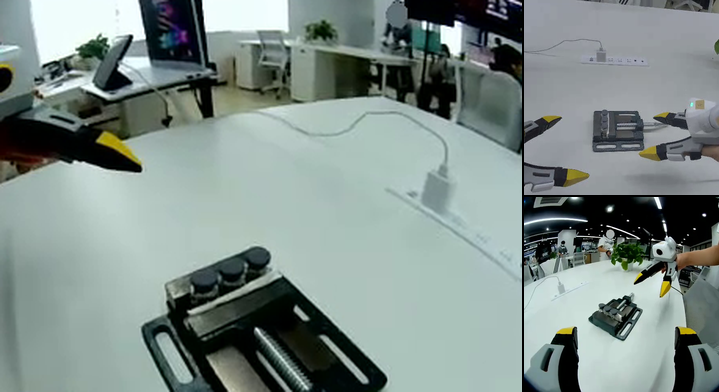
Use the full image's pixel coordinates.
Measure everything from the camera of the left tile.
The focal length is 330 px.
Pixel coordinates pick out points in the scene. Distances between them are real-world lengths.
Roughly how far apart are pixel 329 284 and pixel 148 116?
2635 mm

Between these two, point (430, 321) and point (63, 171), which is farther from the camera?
point (63, 171)

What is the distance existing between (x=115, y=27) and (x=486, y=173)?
4.36 m

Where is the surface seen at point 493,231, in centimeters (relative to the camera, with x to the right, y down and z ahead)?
(33.9, 3.3, 39.7)

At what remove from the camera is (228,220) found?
0.39m

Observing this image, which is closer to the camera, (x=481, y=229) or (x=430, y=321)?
(x=430, y=321)

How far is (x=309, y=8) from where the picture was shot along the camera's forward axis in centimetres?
489.9

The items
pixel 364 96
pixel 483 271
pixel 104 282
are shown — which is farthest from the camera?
pixel 364 96

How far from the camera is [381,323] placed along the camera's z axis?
261 millimetres

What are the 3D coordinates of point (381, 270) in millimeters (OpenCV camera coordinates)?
(126, 72, 322)

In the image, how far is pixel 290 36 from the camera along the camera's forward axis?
4935 mm

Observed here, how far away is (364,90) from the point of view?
4.13 metres

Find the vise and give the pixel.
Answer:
(263, 369)

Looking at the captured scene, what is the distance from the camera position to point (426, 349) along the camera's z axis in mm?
236

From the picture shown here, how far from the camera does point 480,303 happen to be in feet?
0.92

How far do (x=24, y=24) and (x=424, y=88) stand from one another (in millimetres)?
4674

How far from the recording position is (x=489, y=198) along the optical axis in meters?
0.49

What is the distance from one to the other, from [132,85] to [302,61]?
330.4 centimetres
